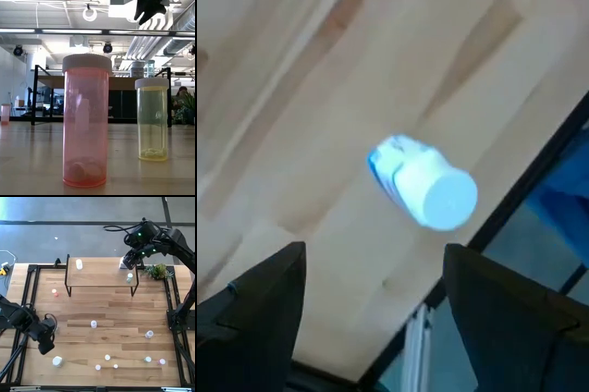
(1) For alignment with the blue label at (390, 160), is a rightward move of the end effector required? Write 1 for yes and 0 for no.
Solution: 1
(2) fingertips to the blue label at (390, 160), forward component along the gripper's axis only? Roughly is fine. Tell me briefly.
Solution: Roughly 147 mm ahead of the tips.
